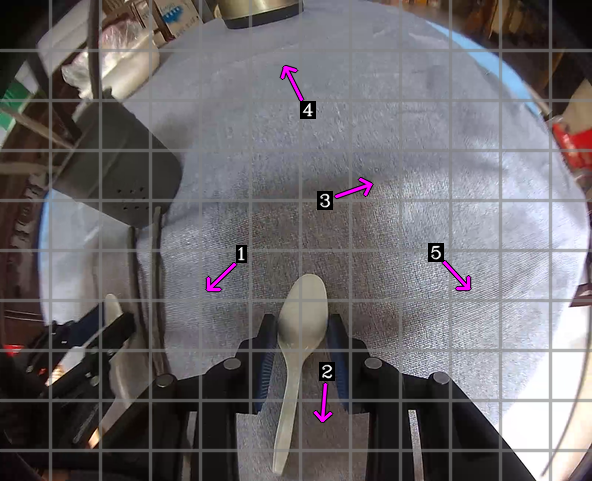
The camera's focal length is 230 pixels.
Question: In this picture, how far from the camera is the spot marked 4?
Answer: 17.3 cm

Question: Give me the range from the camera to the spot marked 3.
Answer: 13.4 cm

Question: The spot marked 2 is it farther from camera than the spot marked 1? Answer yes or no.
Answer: no

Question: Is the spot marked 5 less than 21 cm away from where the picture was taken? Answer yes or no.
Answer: yes

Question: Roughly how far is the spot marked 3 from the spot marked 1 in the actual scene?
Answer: 12.2 cm

